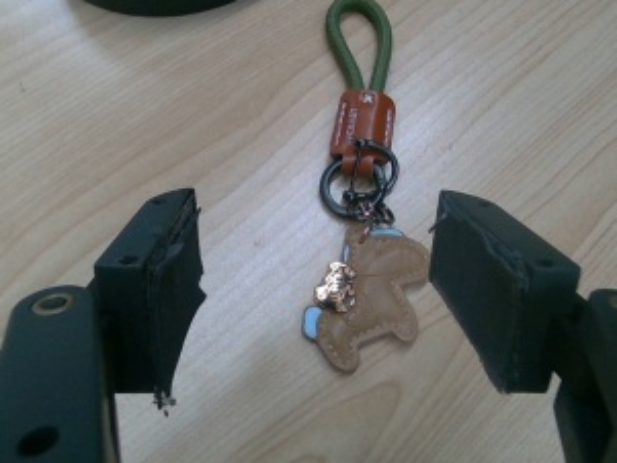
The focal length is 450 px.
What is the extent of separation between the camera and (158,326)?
7.9cm

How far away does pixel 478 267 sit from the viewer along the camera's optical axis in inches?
3.59

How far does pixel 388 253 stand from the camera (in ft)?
0.591

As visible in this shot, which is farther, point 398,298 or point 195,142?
point 195,142

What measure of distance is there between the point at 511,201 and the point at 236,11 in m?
0.166

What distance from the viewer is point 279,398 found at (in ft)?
0.531

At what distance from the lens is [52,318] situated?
0.069 m

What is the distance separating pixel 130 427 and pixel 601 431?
0.145 metres

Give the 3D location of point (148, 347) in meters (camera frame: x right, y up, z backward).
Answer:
(-0.029, -0.021, -0.078)

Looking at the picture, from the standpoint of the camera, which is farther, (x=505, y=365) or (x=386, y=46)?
(x=386, y=46)

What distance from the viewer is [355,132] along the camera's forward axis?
0.192 meters

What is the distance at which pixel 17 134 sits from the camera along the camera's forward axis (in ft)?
0.653

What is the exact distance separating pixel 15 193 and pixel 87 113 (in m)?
0.049

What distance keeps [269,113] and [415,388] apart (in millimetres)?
134

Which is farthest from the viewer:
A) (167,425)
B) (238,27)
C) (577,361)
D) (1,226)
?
(238,27)

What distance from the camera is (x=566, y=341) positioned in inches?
2.98

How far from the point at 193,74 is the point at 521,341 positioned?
19.1 centimetres

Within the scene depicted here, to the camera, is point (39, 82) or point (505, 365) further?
point (39, 82)

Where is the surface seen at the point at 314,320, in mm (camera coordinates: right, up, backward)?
(2, -34, -169)

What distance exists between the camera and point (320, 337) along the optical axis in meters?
0.167

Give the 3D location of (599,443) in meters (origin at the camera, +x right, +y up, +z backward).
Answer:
(0.042, -0.031, -0.066)

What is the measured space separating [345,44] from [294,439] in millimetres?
177

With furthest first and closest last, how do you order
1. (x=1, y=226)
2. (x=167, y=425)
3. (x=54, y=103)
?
(x=54, y=103)
(x=1, y=226)
(x=167, y=425)
